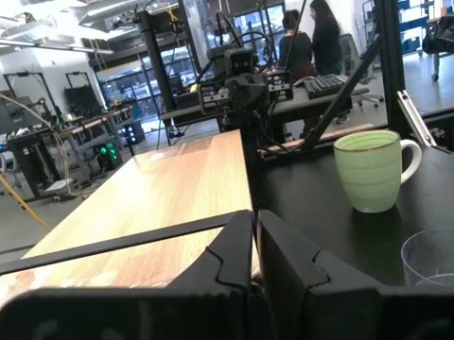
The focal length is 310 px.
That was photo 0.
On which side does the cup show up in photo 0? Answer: right
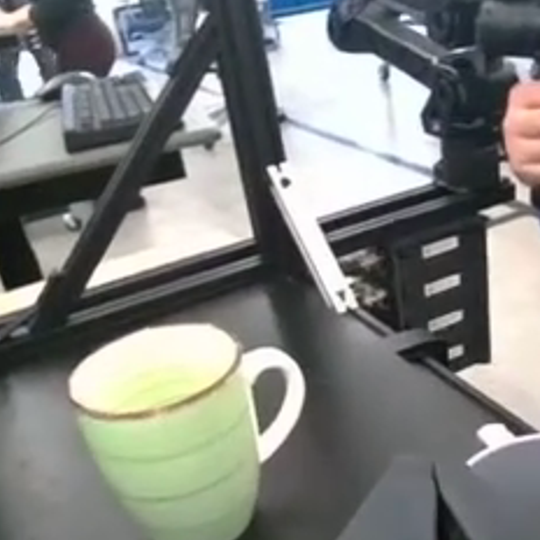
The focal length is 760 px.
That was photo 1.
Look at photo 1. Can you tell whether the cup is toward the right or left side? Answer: left
